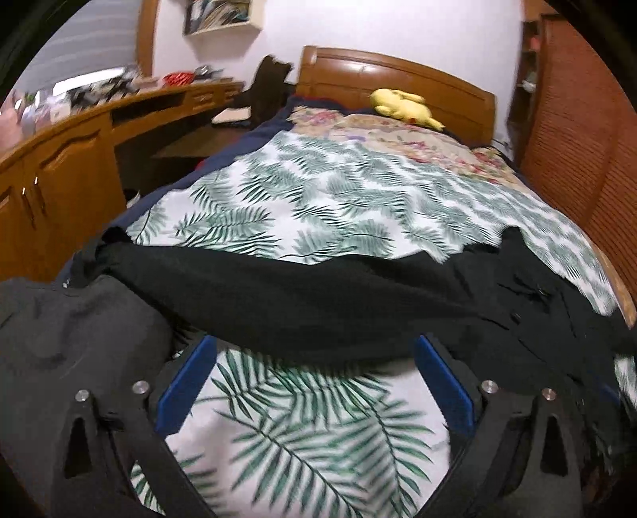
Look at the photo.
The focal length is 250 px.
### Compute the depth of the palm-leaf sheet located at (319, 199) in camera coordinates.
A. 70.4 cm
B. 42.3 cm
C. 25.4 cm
B

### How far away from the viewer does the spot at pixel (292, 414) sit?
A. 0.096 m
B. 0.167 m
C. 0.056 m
B

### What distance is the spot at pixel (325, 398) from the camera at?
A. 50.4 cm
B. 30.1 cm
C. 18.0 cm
C

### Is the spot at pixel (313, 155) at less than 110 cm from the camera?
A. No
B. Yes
B

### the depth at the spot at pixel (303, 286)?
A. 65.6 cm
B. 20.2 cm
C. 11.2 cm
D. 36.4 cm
B

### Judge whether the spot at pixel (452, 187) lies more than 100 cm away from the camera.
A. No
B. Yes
A

